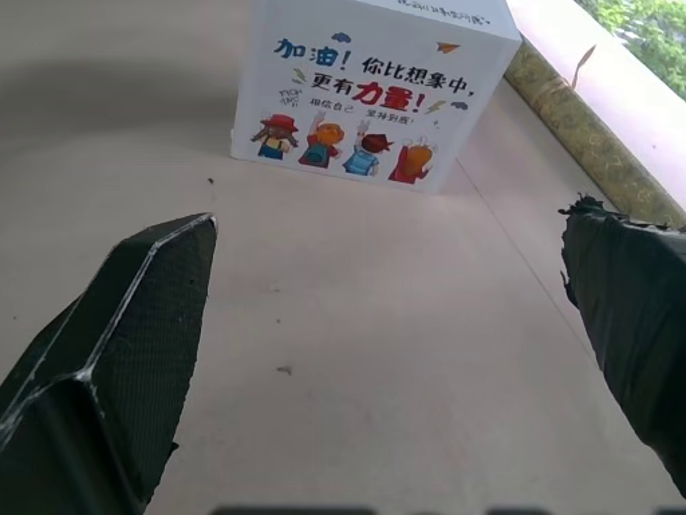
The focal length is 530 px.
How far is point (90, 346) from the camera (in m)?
0.061
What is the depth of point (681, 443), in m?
0.070
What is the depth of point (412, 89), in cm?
36.8
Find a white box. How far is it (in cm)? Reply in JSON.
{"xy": [377, 65], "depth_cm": 35.7}
